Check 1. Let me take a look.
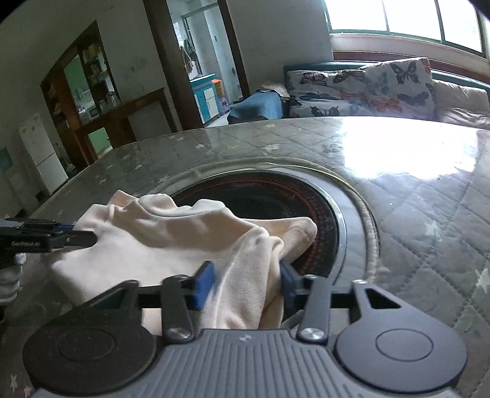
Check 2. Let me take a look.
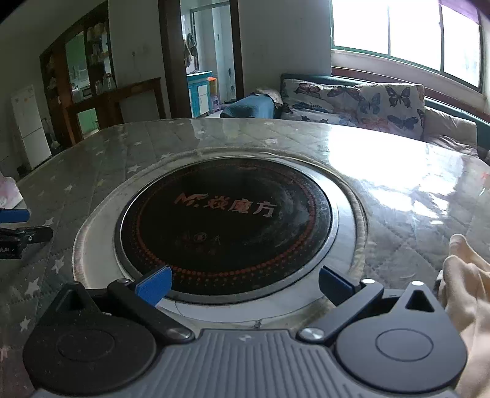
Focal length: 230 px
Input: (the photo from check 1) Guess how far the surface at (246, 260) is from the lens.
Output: 14 centimeters
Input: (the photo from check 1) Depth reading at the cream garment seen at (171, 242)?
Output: 19 centimeters
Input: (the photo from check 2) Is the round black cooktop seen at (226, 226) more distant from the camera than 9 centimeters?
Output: yes
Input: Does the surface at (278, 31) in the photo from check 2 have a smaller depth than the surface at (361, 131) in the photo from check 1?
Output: no
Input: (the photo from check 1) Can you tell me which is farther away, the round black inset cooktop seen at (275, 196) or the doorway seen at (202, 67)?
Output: the doorway
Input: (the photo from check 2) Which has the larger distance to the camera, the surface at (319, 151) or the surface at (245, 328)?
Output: the surface at (319, 151)
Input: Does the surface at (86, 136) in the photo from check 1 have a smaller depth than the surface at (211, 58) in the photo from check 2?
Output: yes
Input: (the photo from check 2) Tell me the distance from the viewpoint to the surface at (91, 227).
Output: 23 centimeters
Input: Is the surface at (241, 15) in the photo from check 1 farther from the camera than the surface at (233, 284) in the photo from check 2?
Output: yes
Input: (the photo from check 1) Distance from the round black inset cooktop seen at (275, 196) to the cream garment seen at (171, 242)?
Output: 12 centimeters
